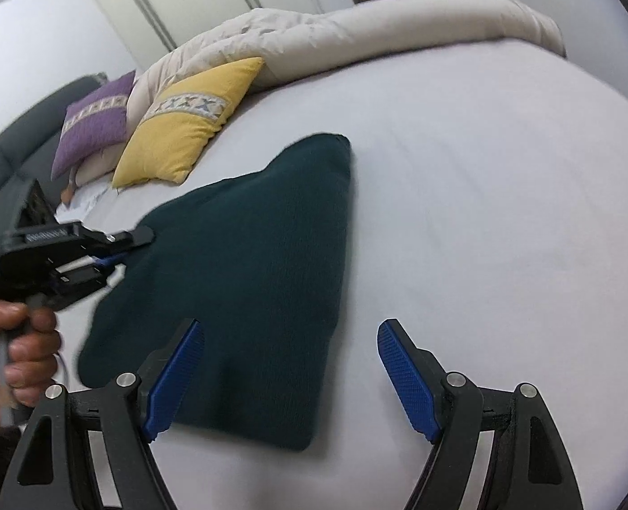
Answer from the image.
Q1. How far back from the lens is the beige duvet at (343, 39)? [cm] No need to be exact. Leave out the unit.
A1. 45

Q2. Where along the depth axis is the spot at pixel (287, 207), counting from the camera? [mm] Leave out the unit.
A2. 197

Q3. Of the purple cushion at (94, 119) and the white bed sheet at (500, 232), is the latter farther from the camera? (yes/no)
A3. No.

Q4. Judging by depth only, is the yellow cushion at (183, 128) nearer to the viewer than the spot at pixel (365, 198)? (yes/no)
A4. No.

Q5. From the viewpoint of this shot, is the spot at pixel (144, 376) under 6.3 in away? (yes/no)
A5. Yes.

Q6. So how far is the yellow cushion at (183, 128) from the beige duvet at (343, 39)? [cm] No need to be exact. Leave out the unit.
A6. 39

